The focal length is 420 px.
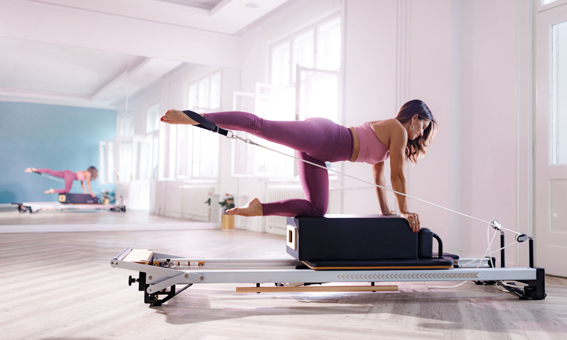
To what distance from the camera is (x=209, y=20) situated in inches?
267

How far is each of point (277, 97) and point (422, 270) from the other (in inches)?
163

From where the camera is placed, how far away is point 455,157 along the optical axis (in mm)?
3781

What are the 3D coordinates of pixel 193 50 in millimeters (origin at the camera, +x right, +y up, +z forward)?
(-1561, 2058, 7250)

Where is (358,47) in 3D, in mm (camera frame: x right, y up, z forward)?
(870, 1432, 4891)

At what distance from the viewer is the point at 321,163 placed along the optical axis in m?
2.56

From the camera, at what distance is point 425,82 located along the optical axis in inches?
158

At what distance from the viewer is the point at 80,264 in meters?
3.32

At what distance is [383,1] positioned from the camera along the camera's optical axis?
14.9ft

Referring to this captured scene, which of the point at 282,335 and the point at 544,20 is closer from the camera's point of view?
the point at 282,335

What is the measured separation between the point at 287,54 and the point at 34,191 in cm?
429

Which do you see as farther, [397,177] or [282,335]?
[397,177]

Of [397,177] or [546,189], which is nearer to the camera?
[397,177]

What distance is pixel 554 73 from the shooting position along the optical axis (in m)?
3.29

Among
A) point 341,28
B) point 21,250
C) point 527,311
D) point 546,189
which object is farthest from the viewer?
point 341,28

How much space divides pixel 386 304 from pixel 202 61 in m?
6.03

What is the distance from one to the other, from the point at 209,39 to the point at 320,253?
234 inches

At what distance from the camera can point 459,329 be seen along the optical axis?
181 cm

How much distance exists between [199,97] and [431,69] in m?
4.37

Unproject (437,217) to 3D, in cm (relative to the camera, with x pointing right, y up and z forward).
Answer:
(141, -44, 384)

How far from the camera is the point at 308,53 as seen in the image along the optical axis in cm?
615

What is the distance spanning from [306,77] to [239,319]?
3.59m

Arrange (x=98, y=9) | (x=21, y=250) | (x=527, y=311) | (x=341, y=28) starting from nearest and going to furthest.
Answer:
(x=527, y=311) < (x=21, y=250) < (x=341, y=28) < (x=98, y=9)
